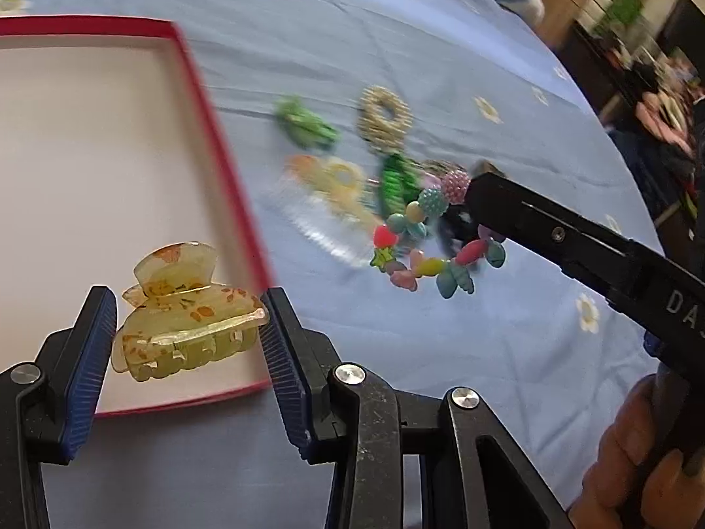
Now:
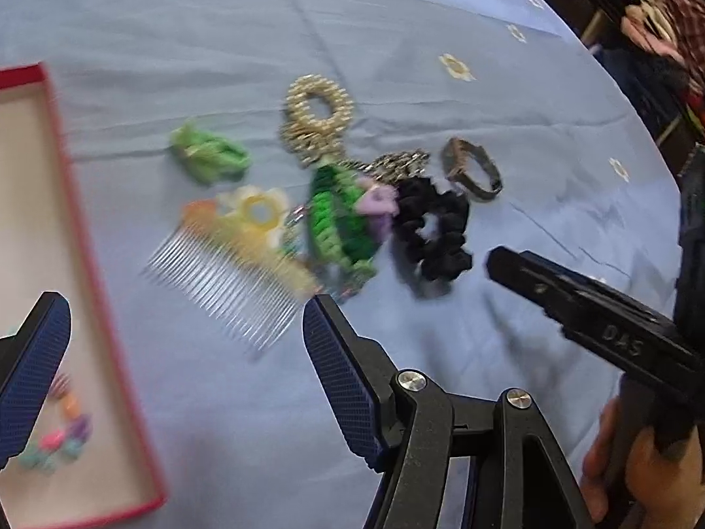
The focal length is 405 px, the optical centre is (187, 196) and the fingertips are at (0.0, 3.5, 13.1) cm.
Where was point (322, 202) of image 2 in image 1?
[393, 178]
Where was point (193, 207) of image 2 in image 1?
[295, 160]
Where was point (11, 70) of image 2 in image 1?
[143, 19]
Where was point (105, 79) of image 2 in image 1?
[217, 50]
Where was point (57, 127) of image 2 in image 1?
[194, 73]
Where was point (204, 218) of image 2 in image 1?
[306, 169]
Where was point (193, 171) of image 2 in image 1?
[295, 135]
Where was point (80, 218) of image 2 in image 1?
[217, 144]
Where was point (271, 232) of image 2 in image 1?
[352, 192]
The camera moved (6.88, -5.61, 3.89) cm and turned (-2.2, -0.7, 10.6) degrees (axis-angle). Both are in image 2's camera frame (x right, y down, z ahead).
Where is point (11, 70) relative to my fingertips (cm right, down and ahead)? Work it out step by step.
In image 1: (143, 19)
Lens distortion: too large to triangulate
Depth by eye ≈ 26.8 cm
Right of the camera ≈ -13.0 cm
Down from the camera ≈ -9.3 cm
Offset = (right, down, depth) - fingertips = (-13.0, -9.3, 26.8) - (0.0, 3.5, 13.1) = (-13.0, -12.8, 13.7) cm
Between the fingers? no
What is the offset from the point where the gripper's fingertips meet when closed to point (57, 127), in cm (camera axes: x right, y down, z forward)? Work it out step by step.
In image 1: (194, 73)
Lens distortion: small
With the camera's turn undone = (194, 73) rotated by (2.2, 0.7, -10.6) degrees = (175, 56)
Disparity in x = 175 - 57 = 118 px
Pixels from centre = 175 - 187 = -12 px
Depth = (focal length × move right - pixels from centre × move ahead) / disparity = (405 × 6.88 - (-12) × 3.89) / 118 = (2786.4 - (-46.68)) / 118 = 2833.08 / 118 = 24.0 cm
Right of the camera ≈ -8.1 cm
Down from the camera ≈ -4.3 cm
Offset = (right, down, depth) - fingertips = (-8.1, -4.3, 24.0) - (0.0, 3.5, 13.1) = (-8.1, -7.8, 10.9) cm
Between the fingers? no
